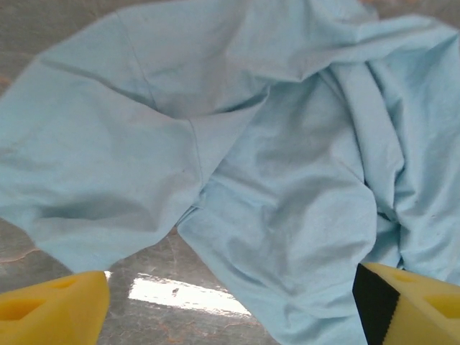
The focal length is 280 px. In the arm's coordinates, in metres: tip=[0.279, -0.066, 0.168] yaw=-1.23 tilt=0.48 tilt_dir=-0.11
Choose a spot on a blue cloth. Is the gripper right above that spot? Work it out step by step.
Blue cloth: at (286, 129)
Spot straight below the gripper: (192, 210)
Offset right in the image ≈ 0.084 m
Offset up in the image ≈ 0.070 m
Image right, in the arm's axes = (cos(yaw), sin(yaw)) = (cos(-1.23), sin(-1.23)) = (0.334, -0.942)
Image up, in the arm's axes = (-sin(yaw), cos(yaw)) = (0.942, 0.334)
Move = offset right * image right + offset up * image up = 0.084 * (0.334, -0.942) + 0.070 * (0.942, 0.334) = (0.094, -0.056) m
Target = tip + move = (0.279, -0.066) + (0.094, -0.056) = (0.373, -0.122) m
Length of the move = sqrt(0.094^2 + (-0.056)^2) = 0.109 m
Lined up (within 0.02 m)? 0.109 >= 0.02, so no
